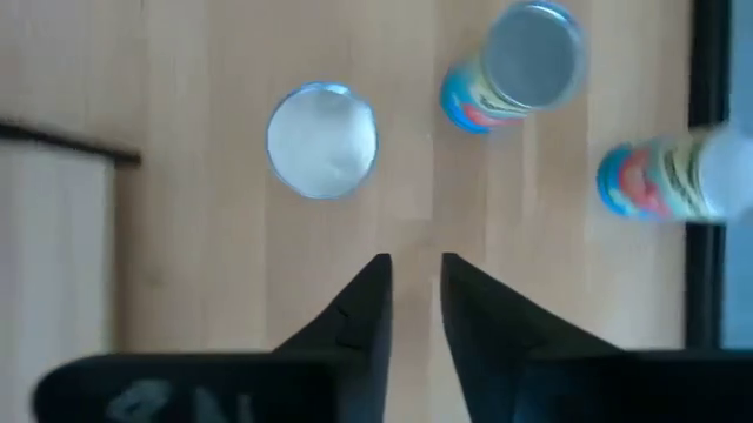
In image coordinates, the gripper lies on the following side of the blue can seen at (519, 76): left.
As viewed by the camera, the gripper fingers sit, relative to the grey-blue lid seen at (534, 52), on the left.
